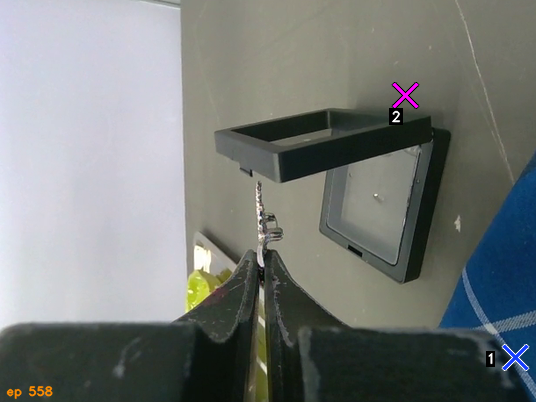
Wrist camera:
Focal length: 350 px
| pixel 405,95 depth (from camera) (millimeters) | 161 |
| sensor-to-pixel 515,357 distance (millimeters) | 104 |
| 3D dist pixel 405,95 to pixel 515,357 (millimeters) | 114 |
